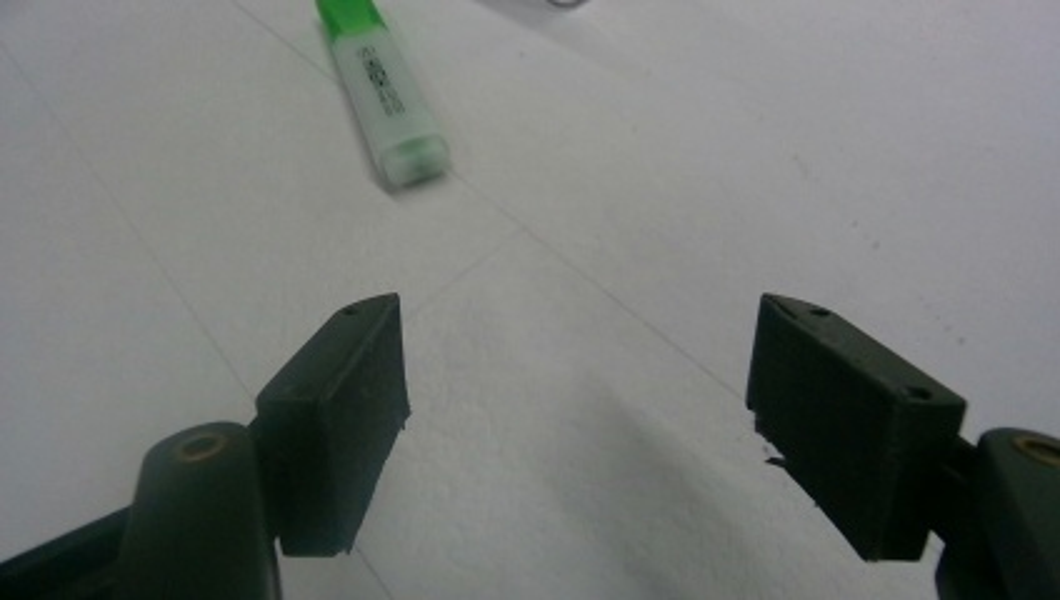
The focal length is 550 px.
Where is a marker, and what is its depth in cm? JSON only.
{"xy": [403, 133], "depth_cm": 18.0}
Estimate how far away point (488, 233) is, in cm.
17.7
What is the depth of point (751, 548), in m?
0.13
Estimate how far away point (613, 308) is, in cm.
16.1
